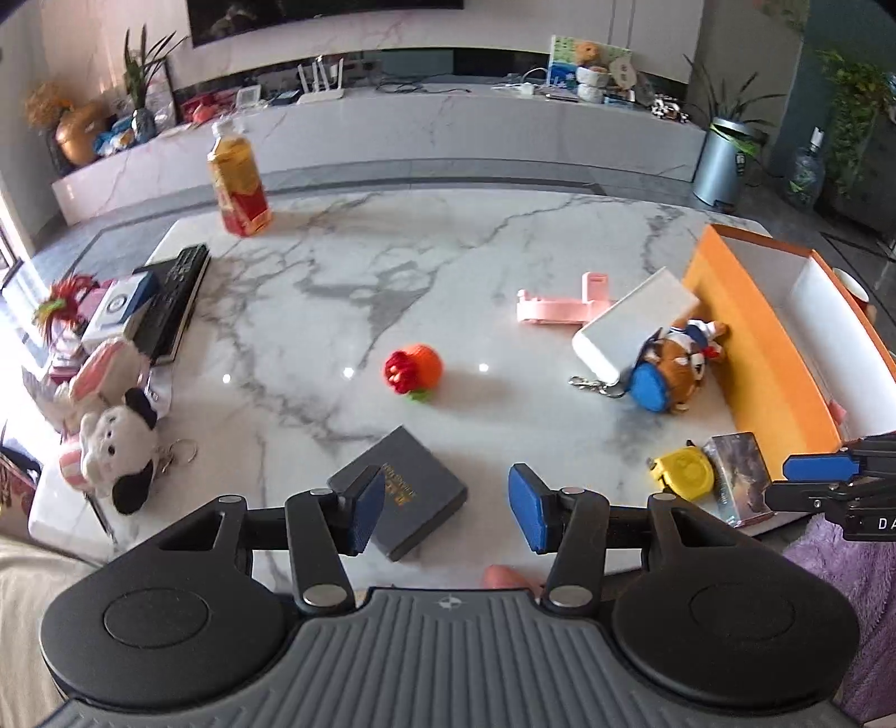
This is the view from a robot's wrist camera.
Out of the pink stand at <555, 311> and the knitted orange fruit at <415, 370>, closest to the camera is the knitted orange fruit.
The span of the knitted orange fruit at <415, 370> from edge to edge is 5.2 cm.
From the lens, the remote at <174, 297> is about 42.2 cm away.
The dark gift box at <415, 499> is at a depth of 28.4 cm.
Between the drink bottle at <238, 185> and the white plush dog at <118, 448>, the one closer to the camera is the white plush dog.
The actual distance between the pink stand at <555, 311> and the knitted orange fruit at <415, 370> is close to 16.1 cm.
